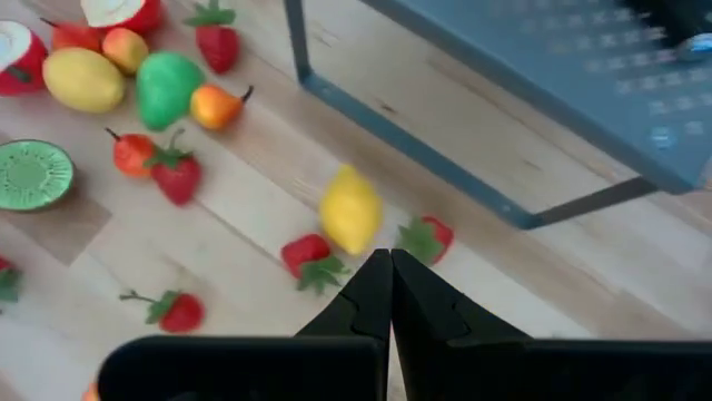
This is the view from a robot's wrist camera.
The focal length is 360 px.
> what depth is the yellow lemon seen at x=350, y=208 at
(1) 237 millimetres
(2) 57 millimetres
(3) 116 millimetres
1
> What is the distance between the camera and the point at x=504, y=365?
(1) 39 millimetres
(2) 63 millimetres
1
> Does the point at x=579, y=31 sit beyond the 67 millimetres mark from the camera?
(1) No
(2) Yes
2
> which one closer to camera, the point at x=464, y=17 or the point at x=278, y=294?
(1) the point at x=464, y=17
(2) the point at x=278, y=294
1
